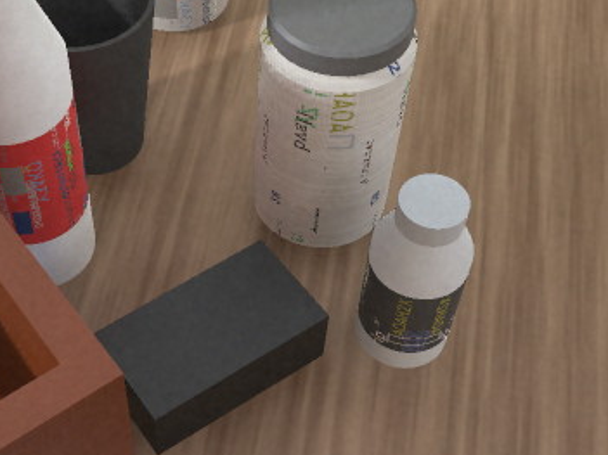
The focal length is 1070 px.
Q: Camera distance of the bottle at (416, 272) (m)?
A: ~0.48 m.
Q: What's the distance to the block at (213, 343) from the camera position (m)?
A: ~0.50 m.
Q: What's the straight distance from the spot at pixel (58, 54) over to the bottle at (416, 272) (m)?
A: ~0.18 m.
